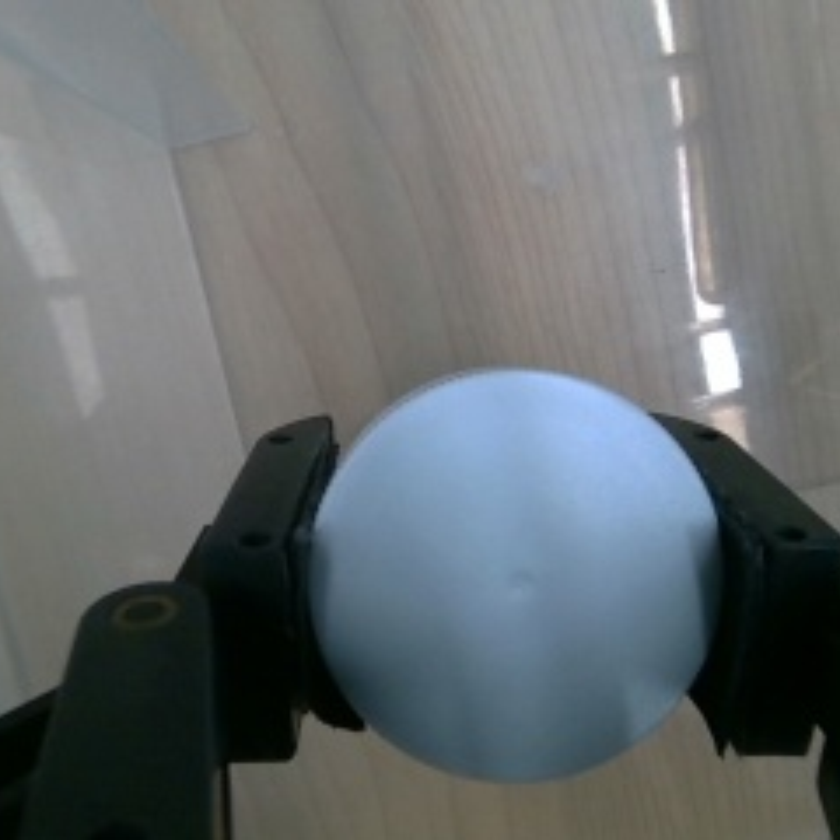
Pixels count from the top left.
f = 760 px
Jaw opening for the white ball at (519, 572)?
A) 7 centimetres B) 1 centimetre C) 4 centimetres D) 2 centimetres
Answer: C) 4 centimetres
